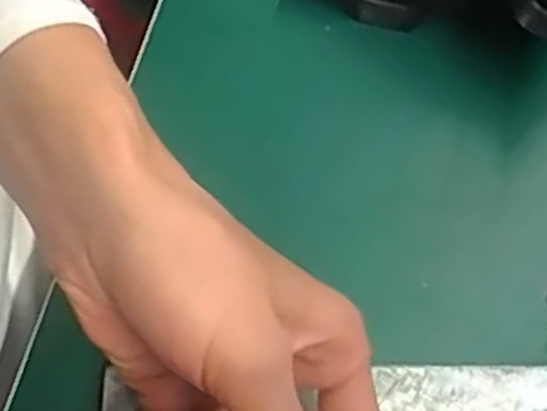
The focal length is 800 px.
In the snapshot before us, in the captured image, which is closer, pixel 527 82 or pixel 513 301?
pixel 513 301

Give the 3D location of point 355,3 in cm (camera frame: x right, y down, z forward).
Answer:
(3.8, -9.5, 38.3)

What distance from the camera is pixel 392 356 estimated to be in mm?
308

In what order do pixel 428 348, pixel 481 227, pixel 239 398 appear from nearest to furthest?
pixel 239 398
pixel 428 348
pixel 481 227

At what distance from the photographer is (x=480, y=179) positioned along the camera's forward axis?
35.2cm

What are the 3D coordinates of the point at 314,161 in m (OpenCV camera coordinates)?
(0.018, -0.020, 0.362)

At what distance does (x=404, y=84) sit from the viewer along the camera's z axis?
37.4 cm

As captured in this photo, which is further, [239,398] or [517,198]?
[517,198]

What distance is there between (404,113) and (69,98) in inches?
6.77

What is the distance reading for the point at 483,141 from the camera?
0.360 meters

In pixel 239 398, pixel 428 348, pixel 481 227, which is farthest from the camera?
pixel 481 227

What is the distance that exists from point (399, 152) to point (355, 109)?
1.14 inches

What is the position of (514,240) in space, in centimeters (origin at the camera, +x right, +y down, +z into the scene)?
(10.1, 1.5, 34.0)

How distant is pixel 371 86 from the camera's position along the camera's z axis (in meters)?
0.375

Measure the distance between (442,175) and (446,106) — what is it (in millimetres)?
36

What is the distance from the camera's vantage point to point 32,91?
0.253m

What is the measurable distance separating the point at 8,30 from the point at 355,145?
163mm

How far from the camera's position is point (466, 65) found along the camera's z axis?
37.3cm

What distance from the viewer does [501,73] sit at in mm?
369

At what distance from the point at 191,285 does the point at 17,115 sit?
0.086 metres

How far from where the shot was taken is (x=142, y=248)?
22.1 cm

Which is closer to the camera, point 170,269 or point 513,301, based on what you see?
point 170,269
